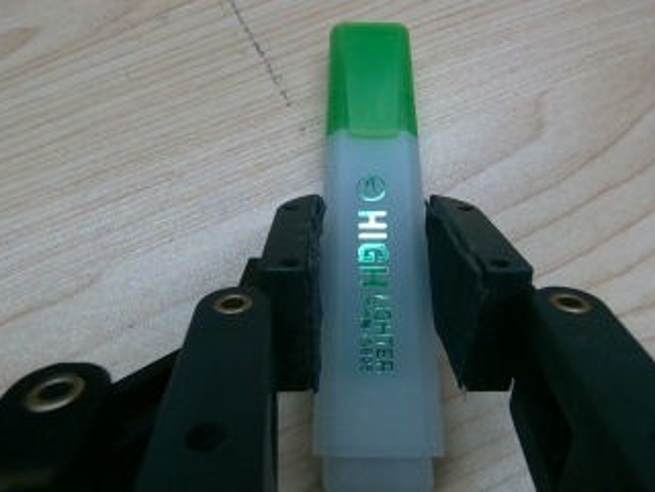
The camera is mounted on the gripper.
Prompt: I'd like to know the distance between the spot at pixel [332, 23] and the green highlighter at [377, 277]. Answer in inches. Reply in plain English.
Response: The straight-line distance between the spot at pixel [332, 23] and the green highlighter at [377, 277] is 3.9 inches.

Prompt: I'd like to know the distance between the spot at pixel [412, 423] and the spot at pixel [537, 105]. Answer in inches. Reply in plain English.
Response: The straight-line distance between the spot at pixel [412, 423] and the spot at pixel [537, 105] is 4.1 inches.

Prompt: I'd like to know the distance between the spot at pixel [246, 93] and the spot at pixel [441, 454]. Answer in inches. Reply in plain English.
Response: The straight-line distance between the spot at pixel [246, 93] and the spot at pixel [441, 454] is 4.4 inches.

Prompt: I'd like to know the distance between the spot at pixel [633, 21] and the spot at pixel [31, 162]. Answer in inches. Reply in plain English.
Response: The straight-line distance between the spot at pixel [633, 21] and the spot at pixel [31, 162] is 7.7 inches.

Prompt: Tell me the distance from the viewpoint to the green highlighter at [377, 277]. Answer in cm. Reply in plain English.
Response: The range from the camera to the green highlighter at [377, 277] is 8.9 centimetres.

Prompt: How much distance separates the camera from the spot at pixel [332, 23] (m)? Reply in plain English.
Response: The camera sees the spot at pixel [332, 23] at a depth of 0.147 metres.

